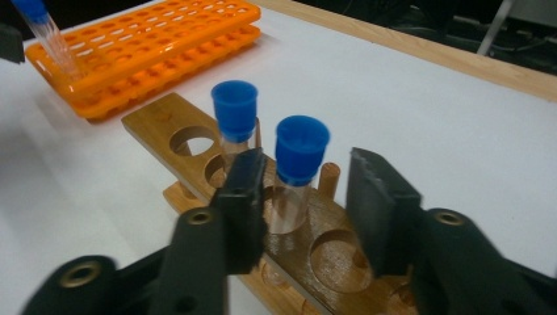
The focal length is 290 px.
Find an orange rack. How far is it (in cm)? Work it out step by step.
Pixel: (138, 51)
Opposite edges: (52, 86), (259, 15)
Size in pixels = sqrt((259 - 52)**2 + (86 - 15)**2) = 219 px
Physical size ~ 23.6 cm
Depth = focal length * physical size / size in pixels = 290 * 23.6 / 219 = 31.3 cm
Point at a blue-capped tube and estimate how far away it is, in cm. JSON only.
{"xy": [302, 133], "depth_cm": 8.8}
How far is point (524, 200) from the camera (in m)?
0.210
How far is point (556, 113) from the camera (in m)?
0.272
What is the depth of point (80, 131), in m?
0.282
